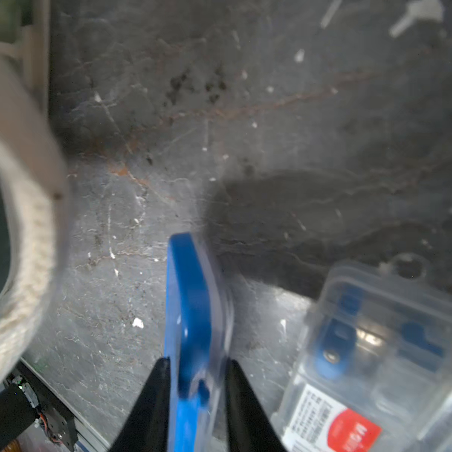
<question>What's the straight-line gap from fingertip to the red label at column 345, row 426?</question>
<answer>The red label at column 345, row 426 is 6.1 cm away.</answer>
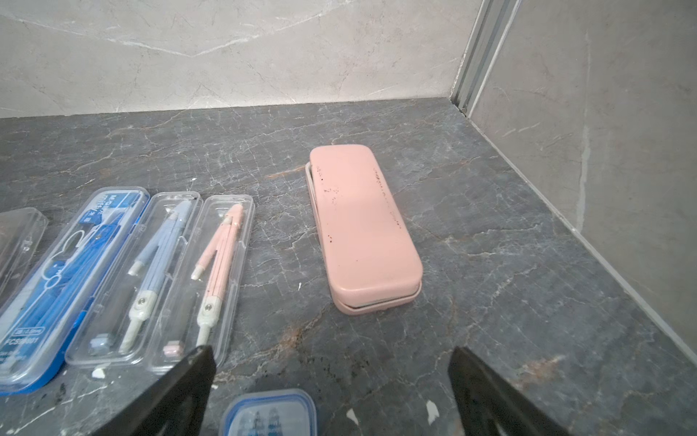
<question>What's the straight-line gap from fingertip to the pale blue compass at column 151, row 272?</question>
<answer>The pale blue compass at column 151, row 272 is 17.7 cm away.</answer>
